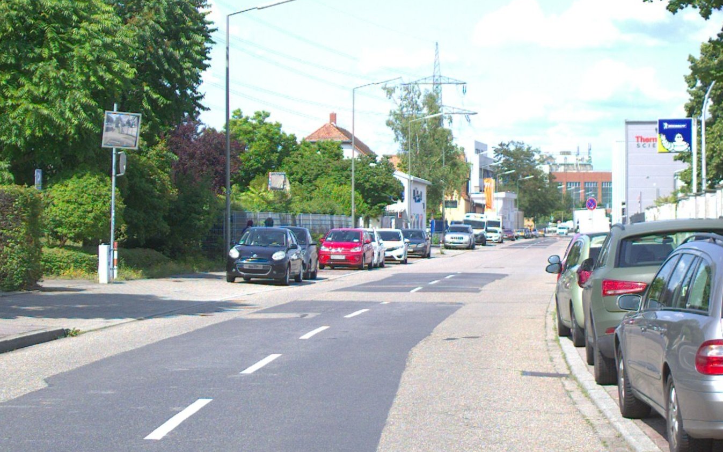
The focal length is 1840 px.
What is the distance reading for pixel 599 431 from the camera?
14.6m

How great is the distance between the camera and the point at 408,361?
21.0 meters

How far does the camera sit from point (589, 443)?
45.1ft

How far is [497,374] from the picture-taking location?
19897mm

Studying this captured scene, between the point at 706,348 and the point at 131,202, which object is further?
the point at 131,202

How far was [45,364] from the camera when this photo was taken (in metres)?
20.8

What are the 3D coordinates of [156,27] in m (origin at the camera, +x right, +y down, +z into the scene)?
(-6.10, -5.88, 54.80)

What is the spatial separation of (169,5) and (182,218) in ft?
21.1

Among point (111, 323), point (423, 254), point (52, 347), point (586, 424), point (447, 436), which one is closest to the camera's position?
point (447, 436)

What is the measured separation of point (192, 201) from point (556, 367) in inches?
1470

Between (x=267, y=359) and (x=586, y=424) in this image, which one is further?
(x=267, y=359)

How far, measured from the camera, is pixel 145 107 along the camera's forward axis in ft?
181

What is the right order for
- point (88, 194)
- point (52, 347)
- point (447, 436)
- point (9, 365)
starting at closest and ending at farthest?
point (447, 436) < point (9, 365) < point (52, 347) < point (88, 194)

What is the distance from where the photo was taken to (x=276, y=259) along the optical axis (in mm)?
48362

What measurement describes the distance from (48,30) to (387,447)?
1447 inches

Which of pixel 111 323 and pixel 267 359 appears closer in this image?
pixel 267 359

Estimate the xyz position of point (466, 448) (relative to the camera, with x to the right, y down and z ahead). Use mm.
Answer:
(755, 1593, 13266)

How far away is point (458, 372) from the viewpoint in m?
19.9

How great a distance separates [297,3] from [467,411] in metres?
45.2

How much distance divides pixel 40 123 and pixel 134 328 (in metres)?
20.1

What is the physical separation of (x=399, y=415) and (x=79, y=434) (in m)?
2.93

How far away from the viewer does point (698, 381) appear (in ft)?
37.9

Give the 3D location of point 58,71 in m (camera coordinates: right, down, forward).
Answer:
(-7.83, -3.97, 47.45)
